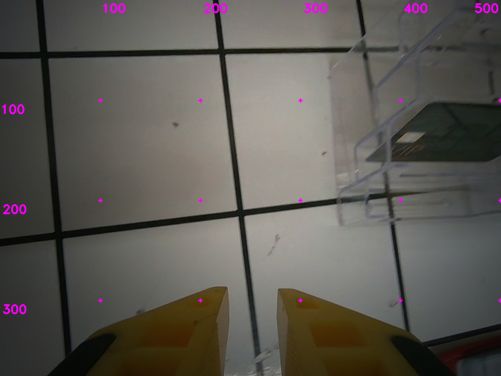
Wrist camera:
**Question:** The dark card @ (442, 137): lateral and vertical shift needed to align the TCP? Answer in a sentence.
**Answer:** Depth aside, aligning with the dark card @ (442, 137) needs a move of 0.097 meters right and 0.027 meters up.

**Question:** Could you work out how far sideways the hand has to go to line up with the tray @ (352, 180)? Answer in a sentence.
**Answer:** The lateral shift required before the jaws line up with the tray @ (352, 180) is 0.065 meters right.

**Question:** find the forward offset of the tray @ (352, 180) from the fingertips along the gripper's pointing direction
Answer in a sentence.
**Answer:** Looking down the gripper's axis, the fingertips are behind the tray @ (352, 180) by 0.113 meters.

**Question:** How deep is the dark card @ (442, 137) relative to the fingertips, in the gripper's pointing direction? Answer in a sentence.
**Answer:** Depth-wise, along the approach, the dark card @ (442, 137) lies in front of the fingers by 0.084 meters.

